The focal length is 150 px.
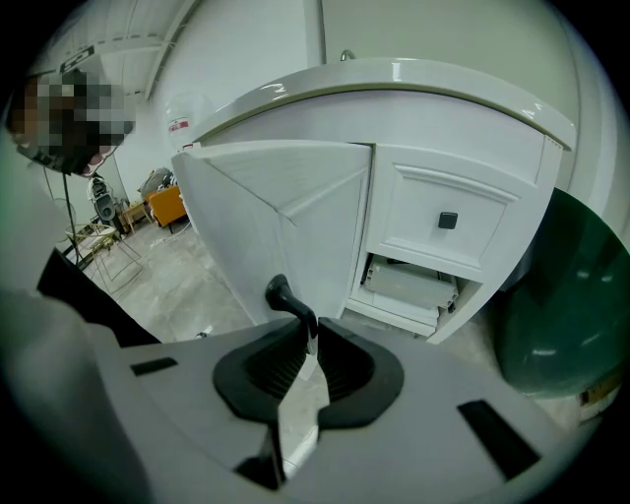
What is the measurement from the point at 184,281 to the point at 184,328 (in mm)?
395

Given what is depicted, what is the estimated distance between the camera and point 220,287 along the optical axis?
79.5 cm

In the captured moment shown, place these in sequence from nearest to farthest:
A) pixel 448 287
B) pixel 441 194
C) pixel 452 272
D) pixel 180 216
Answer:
pixel 441 194 → pixel 452 272 → pixel 448 287 → pixel 180 216

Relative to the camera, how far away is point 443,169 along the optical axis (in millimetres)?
171

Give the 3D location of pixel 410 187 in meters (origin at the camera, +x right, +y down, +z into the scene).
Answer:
(0.160, -0.099, 0.214)

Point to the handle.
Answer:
[287, 298]

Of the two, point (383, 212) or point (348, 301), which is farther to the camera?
point (348, 301)

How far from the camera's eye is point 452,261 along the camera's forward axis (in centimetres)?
23.2

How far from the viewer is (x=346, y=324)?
9.2cm

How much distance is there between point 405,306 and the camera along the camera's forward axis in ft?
1.355

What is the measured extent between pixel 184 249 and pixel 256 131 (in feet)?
4.703

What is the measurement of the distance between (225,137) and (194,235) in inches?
57.18

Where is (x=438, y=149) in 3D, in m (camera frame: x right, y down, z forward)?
(0.190, -0.151, 0.165)

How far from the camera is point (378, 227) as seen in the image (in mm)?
285

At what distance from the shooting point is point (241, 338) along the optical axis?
7.0cm

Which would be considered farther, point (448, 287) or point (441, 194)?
point (448, 287)

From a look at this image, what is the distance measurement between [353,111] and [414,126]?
4.02 inches

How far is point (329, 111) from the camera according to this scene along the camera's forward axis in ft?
0.696
